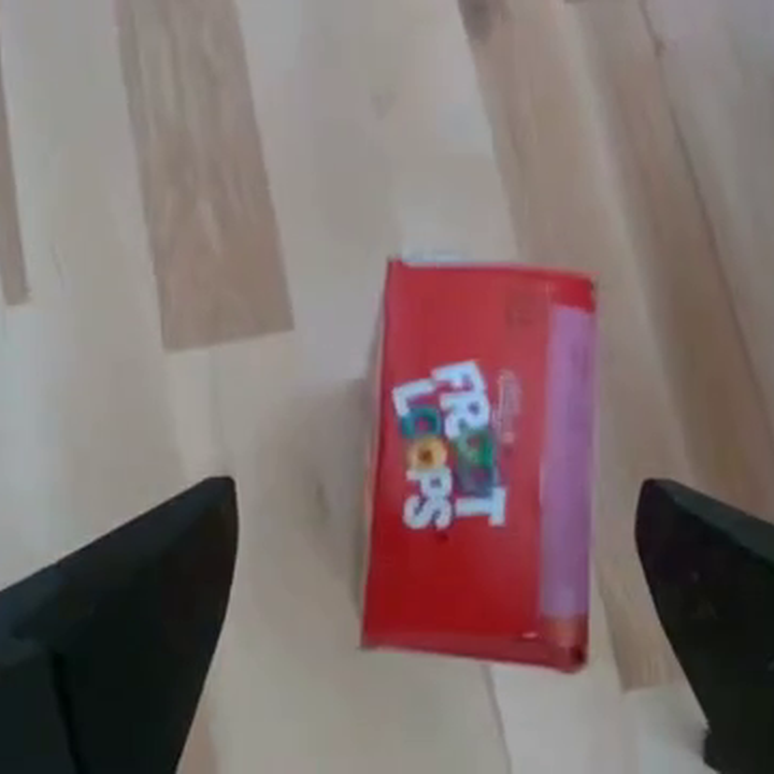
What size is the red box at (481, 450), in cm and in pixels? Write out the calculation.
True size ≈ 6.7 cm
Opposite edges: (473, 657), (490, 266)
Size in pixels = √((490 − 473)² + (657 − 266)²) = 391 px
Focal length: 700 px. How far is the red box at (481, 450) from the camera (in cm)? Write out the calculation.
Depth = focal length × true size ÷ size in pixels = 700 × 6.7 ÷ 391 = 12.0 cm
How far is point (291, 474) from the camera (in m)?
0.24
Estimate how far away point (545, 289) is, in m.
0.12
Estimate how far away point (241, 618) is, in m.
0.23
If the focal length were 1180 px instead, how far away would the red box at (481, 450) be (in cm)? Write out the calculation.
Depth = focal length × true size ÷ size in pixels = 1180 × 6.7 ÷ 391 = 20.2 cm
